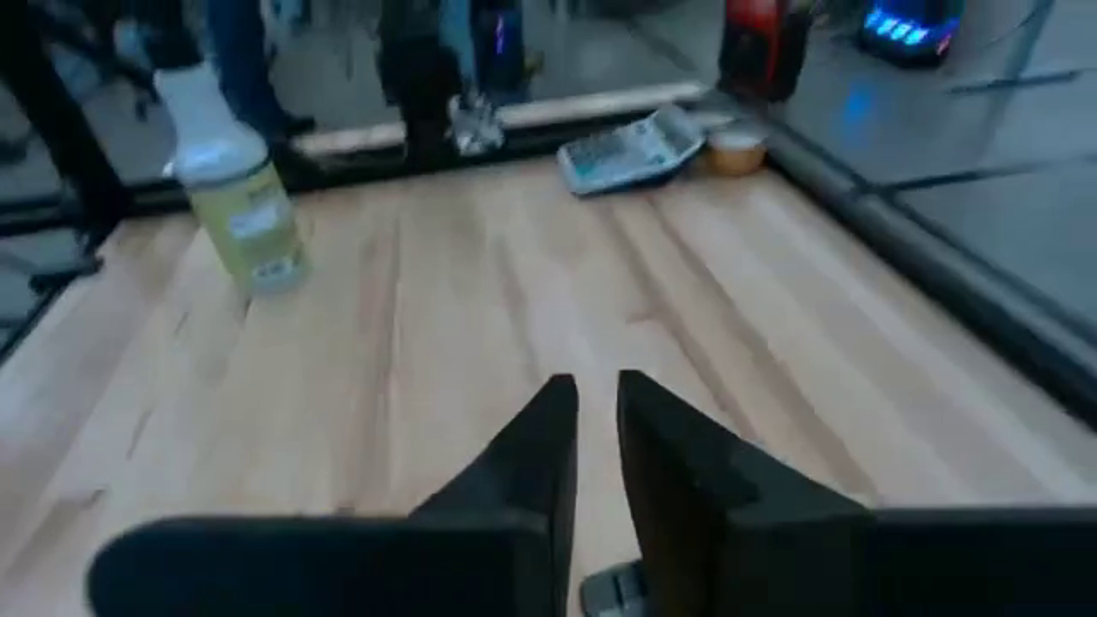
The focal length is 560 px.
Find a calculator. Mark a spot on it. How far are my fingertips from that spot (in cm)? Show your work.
Where the fingertips would meet: at (599, 403), depth ≈ 10.9 cm
Calculator: at (638, 153), depth ≈ 63.1 cm
Forward = object depth - fingertip depth = 63.1 - 10.9 = 52.2 cm
Right of the fingertips ≈ 9.5 cm
Down from the fingertips ≈ -19.5 cm
Distance = sqrt(forward^2 + right^2 + down^2) = sqrt(52.2^2 + 9.5^2 + (-19.5)^2) = 56.5 cm
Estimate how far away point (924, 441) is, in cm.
33.2
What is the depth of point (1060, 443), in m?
0.323
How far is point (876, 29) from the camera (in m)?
3.014
